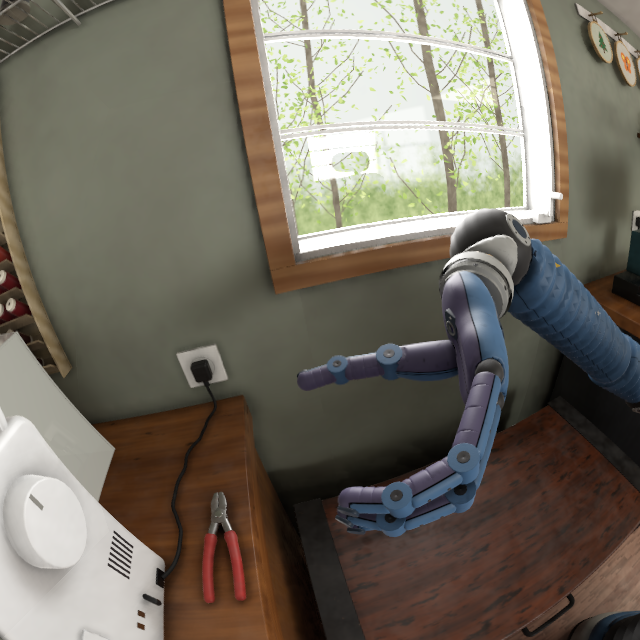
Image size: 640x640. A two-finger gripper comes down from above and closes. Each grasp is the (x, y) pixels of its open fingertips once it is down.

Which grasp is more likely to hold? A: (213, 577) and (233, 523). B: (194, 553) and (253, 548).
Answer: B

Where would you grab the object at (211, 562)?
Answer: [[199, 547], [247, 542]]

